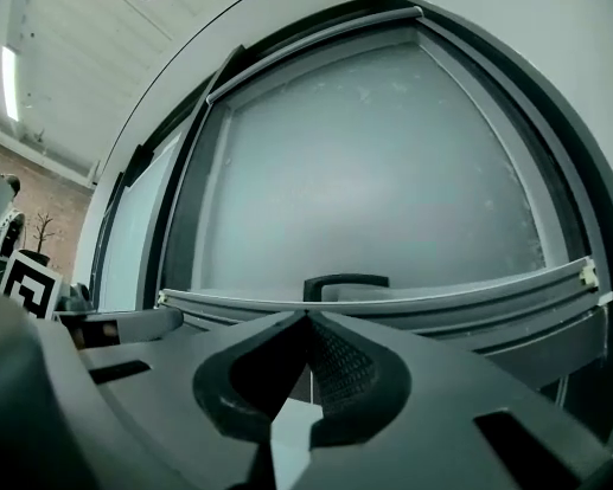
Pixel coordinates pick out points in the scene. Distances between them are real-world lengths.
> How distant is point <279, 109> from point <436, 73>?
Roughly 0.457 metres in a straight line.
> which is nearer, point <384, 234> or point <276, 96>
It looks like point <384, 234> is nearer.
> From the camera's point of view, is point <436, 73> or point <279, 109> farther away?
Point <279, 109> is more distant.
> Of point <232, 285> and point <168, 162>, which has the smaller depth?
Point <232, 285> is in front.
